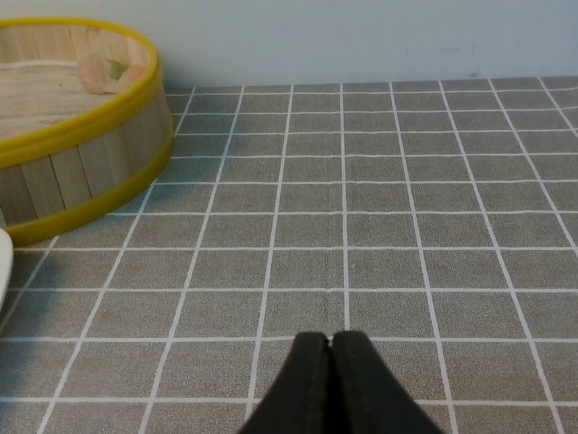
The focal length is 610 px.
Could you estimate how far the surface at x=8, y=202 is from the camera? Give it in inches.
14.1 inches

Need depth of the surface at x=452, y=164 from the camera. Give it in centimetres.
43.5 centimetres

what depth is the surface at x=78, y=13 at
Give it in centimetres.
52.7 centimetres

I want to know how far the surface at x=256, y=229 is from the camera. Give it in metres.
0.382 metres

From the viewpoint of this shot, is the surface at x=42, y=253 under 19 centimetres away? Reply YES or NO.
NO

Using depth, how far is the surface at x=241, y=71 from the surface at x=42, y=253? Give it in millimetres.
259 millimetres

